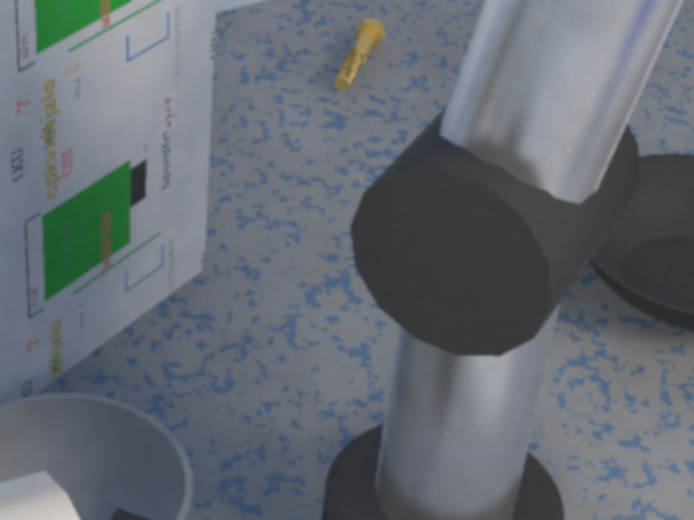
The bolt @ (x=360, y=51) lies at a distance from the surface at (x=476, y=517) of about 40.7 cm.
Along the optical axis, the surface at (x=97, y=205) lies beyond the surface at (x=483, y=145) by 18.5 cm.
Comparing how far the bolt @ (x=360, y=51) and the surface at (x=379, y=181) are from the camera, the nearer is the surface at (x=379, y=181).
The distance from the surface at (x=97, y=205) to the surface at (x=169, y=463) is 12.2 cm.
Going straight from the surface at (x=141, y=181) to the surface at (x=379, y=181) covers 22.1 cm.
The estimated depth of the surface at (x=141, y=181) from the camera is 75.3 cm.
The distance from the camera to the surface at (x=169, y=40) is 72.3 cm.
